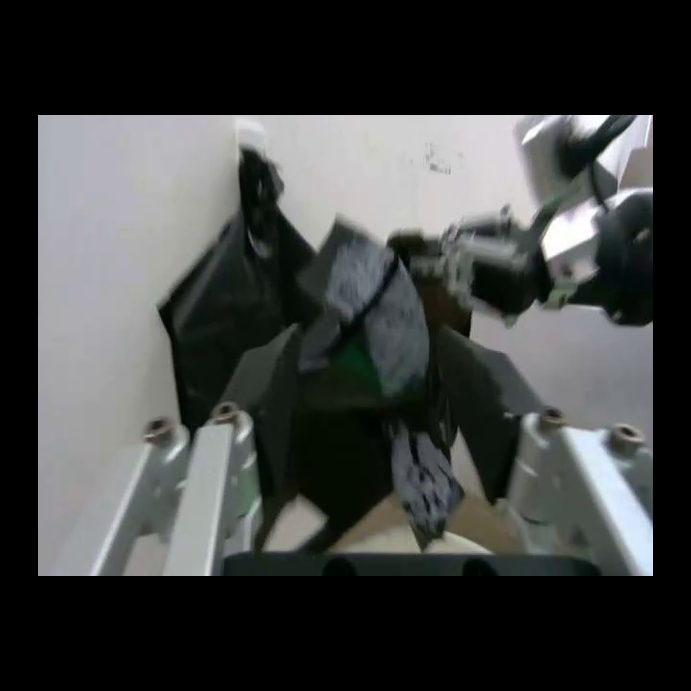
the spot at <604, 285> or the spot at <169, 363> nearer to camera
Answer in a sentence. The spot at <604, 285> is in front.
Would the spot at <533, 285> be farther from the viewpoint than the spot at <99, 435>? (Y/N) N
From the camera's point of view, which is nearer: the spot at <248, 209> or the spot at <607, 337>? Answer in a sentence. The spot at <248, 209> is the nearer one.
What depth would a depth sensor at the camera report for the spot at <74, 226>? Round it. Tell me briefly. Close to 34 centimetres.
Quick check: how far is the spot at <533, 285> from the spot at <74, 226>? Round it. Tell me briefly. Around 46 centimetres.
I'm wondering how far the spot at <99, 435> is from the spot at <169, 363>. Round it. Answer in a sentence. The distance is about 10 centimetres.
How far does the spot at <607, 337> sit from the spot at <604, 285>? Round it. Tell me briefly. Best guess: 47 centimetres.
